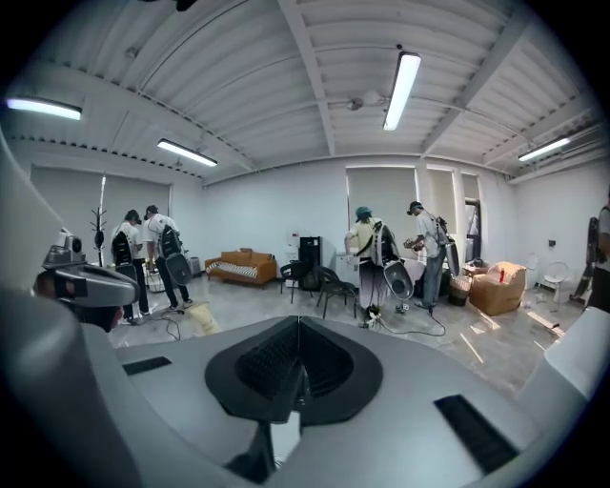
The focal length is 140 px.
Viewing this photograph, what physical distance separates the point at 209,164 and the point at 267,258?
226.9 cm

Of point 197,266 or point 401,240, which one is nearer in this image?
point 401,240

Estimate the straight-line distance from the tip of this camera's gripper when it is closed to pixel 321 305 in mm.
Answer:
2232

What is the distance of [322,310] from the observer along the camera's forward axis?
6.544 ft

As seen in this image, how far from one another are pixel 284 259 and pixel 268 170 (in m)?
2.125

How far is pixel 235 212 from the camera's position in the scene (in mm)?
3409

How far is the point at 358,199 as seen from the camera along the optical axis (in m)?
2.783

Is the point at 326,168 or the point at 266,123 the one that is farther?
the point at 326,168

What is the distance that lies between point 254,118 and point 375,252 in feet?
8.202

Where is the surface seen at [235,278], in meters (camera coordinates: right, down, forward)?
(-1.432, 0.701, 2.866)

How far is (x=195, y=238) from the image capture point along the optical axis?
3498 millimetres

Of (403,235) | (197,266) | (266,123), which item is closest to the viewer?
(266,123)

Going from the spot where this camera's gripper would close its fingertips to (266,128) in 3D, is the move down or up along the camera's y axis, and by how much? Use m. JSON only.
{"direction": "up", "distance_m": 1.949}

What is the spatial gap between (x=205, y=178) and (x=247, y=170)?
1.561 meters

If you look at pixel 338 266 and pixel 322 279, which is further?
pixel 338 266

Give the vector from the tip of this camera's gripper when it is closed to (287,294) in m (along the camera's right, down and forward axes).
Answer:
(-0.283, 0.839, 2.424)

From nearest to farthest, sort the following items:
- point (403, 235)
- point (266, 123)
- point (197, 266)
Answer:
point (266, 123)
point (403, 235)
point (197, 266)

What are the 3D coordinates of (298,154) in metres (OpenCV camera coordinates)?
(-0.094, -1.890, 2.707)

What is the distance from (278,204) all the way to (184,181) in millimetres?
2739

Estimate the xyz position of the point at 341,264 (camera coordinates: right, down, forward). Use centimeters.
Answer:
(66.1, 32.3, 243.2)

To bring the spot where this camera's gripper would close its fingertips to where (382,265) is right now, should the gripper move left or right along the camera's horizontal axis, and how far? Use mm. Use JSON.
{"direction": "right", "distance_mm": 913}

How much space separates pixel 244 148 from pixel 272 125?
870mm

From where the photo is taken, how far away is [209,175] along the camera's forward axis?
342.4 cm

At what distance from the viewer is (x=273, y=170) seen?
3.079 meters

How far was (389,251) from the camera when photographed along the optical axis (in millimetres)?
1611

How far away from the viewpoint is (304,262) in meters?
2.287

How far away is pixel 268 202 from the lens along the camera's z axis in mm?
3171
